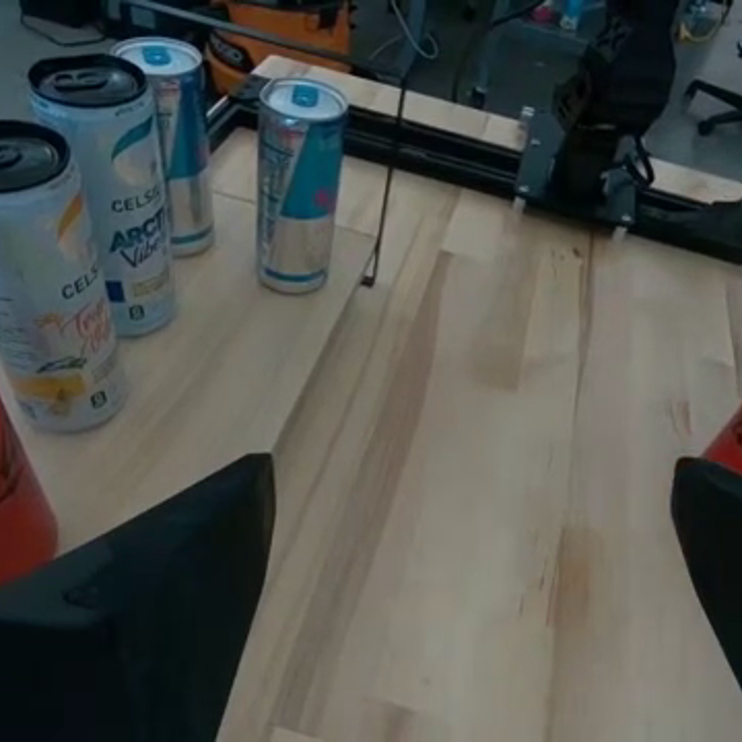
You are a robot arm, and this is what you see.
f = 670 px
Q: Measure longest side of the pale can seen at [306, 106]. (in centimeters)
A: 14.0 cm
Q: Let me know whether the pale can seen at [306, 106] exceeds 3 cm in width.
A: Yes
